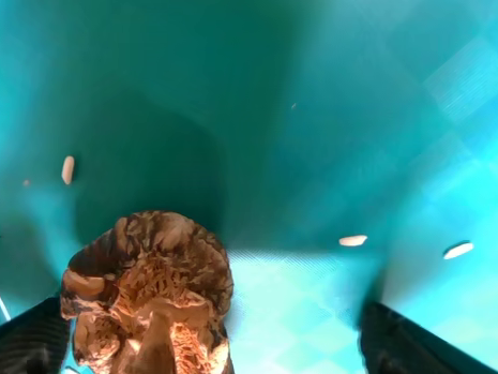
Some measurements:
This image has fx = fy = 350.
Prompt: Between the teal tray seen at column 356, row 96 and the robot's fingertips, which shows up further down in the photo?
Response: In the photo, the robot's fingertips appear further down.

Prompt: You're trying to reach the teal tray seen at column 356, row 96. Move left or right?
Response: From what I can see, right.

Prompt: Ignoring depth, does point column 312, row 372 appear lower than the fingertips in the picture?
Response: Yes.

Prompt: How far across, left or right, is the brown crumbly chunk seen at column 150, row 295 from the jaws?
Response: It's 1.3cm left.

